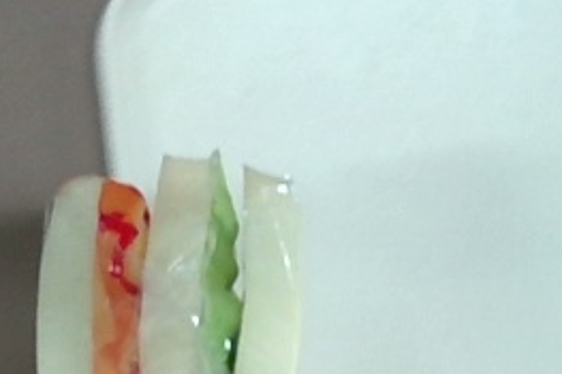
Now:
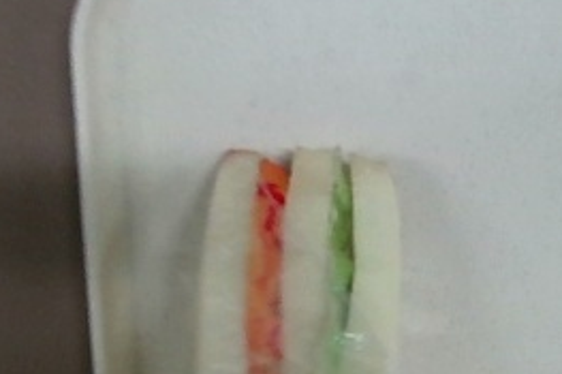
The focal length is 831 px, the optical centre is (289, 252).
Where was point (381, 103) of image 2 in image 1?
[349, 88]
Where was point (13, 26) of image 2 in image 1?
[49, 40]
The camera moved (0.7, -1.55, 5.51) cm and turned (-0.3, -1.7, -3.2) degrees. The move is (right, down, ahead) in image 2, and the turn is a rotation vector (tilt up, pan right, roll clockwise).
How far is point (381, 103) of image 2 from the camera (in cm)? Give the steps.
In image 1: (349, 88)
Lens distortion: small
Without the rotation = (349, 88) rotated by (0.3, 1.7, 3.2) degrees = (383, 87)
Shift in y = 87 − 103 = -16 px
Pixels from centre = 87 − 252 = -165 px
Depth = (focal length × move down − pixels from centre × move ahead) ÷ shift = (831 × (-1.55) − (-165) × 5.51) ÷ (-16) = (-1288.05 − (-909.15)) ÷ (-16) = -378.9 ÷ (-16) = 23.7 cm
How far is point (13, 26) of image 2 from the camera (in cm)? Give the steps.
In image 1: (49, 40)
Lens distortion: small
Without the rotation = (49, 40) rotated by (0.3, 1.7, 3.2) degrees = (87, 25)
Shift in x = 87 − 13 = 74 px
Pixels from centre = 87 − 289 = -202 px
Depth = (focal length × move right − pixels from centre × move ahead) ÷ shift = (831 × 0.7 − (-202) × 5.51) ÷ 74 = (581.7 − (-1113.02)) ÷ 74 = 1694.72 ÷ 74 = 22.9 cm
